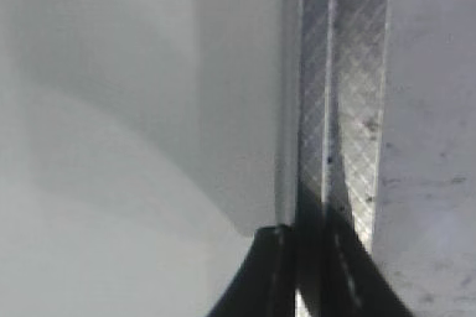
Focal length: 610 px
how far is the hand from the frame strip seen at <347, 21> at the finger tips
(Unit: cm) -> 5.0 cm
